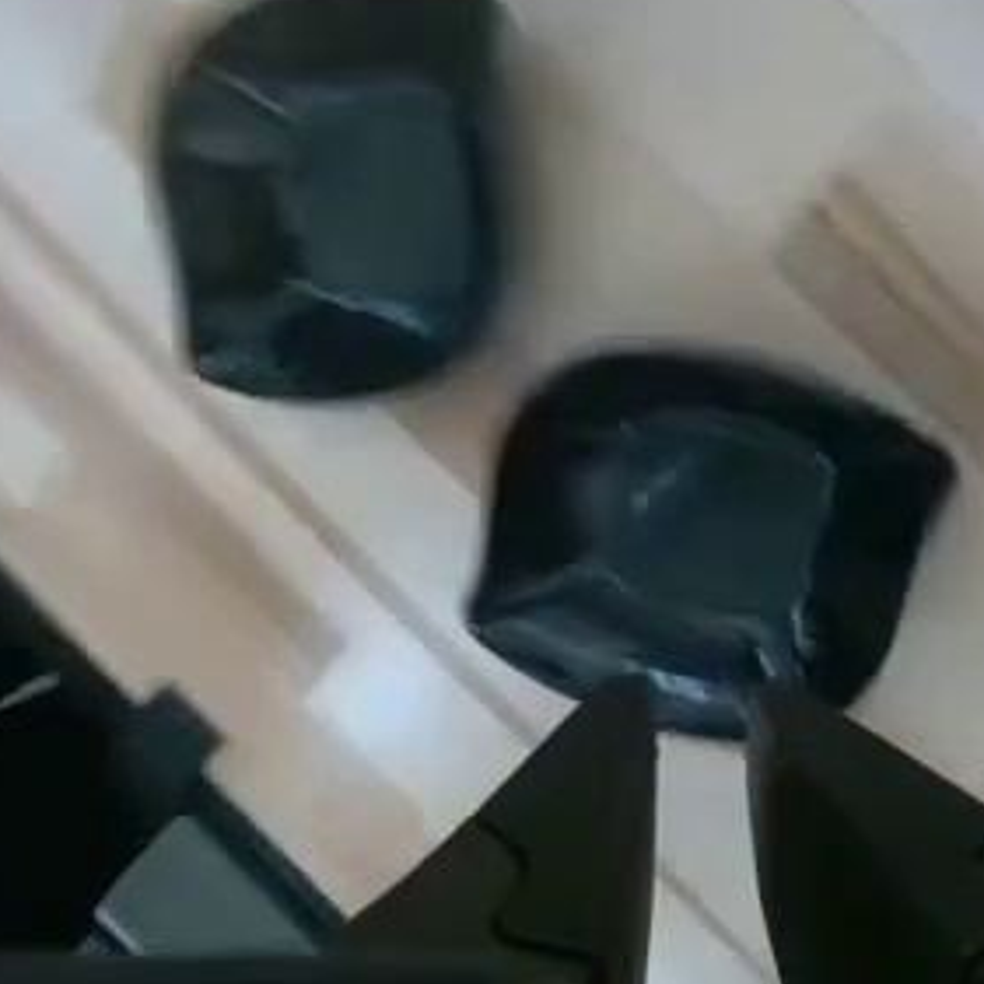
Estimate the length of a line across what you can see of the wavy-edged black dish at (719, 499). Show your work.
Physical size: about 8.9 cm
Edges: (498, 476), (902, 603)
Apparent size = sqrt((902 - 498)^2 + (603 - 476)^2) = 423 px
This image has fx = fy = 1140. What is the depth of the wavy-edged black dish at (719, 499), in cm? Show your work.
Distance from the camera = focal length * physical size / apparent size = 1140 * 8.9 / 423 = 24.0 cm
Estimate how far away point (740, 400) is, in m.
0.220
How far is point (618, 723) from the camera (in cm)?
9.2
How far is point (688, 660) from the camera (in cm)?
23.6
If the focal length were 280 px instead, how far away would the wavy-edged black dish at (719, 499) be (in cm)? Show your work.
Distance from the camera = focal length * physical size / apparent size = 280 * 8.9 / 423 = 5.9 cm
